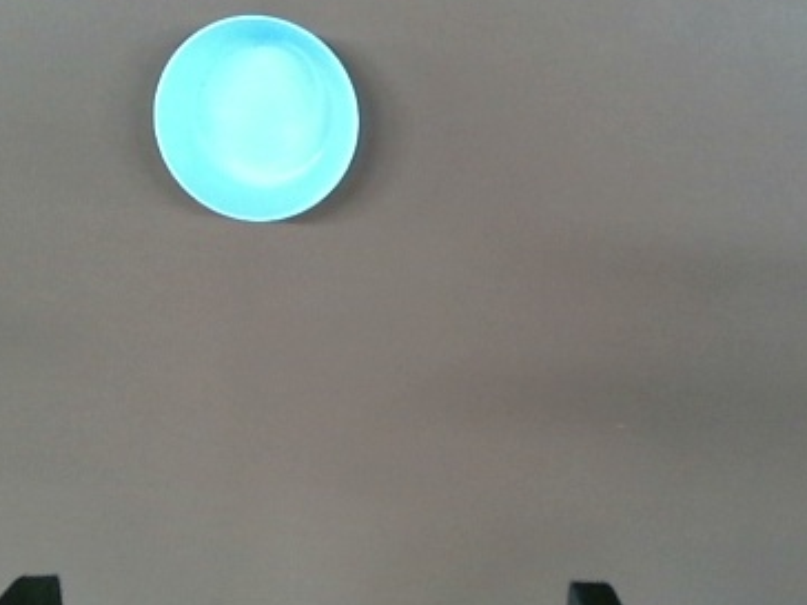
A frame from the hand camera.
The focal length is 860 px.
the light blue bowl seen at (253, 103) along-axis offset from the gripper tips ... 39.5 centimetres.
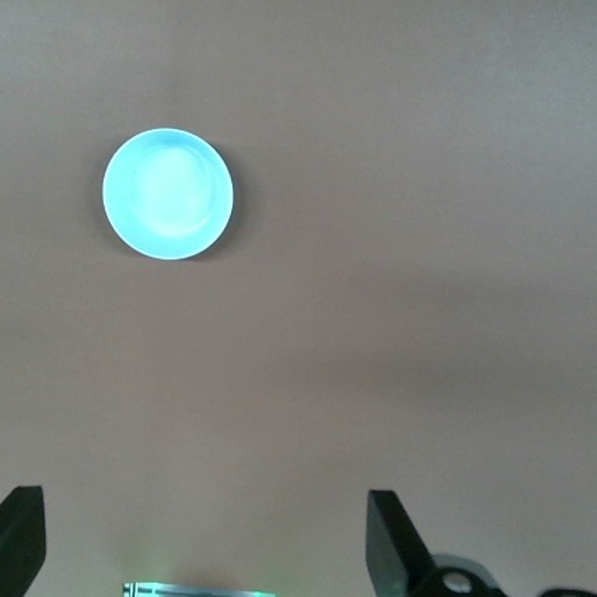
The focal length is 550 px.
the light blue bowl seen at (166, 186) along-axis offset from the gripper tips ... 39.8 centimetres.
